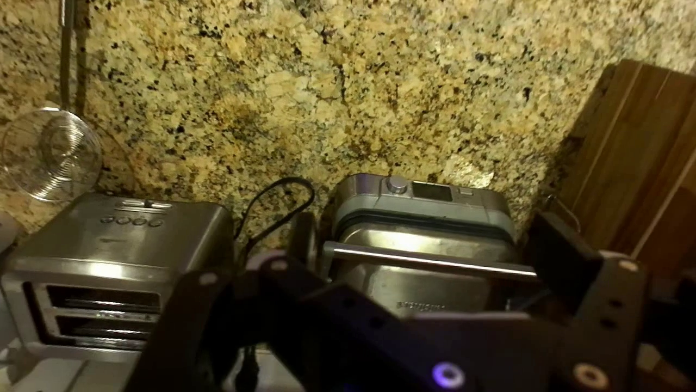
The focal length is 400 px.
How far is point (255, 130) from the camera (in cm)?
63.3
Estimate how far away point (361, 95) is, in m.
0.611
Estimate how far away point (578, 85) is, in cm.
61.4
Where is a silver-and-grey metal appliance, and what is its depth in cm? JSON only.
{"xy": [397, 230], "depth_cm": 58.9}
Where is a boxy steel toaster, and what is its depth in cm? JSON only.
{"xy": [93, 271], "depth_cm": 51.3}
